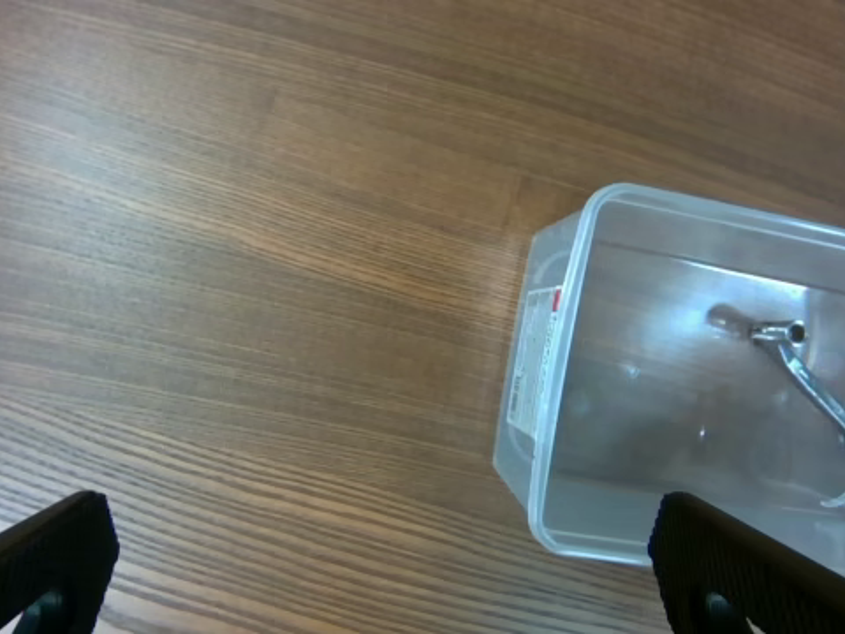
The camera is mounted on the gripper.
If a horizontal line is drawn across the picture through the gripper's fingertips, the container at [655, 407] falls above it.
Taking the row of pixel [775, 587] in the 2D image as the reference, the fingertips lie above it.
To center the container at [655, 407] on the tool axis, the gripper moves 18.0 centimeters right and 15.2 centimeters down.
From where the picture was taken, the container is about 38.6 centimeters away.
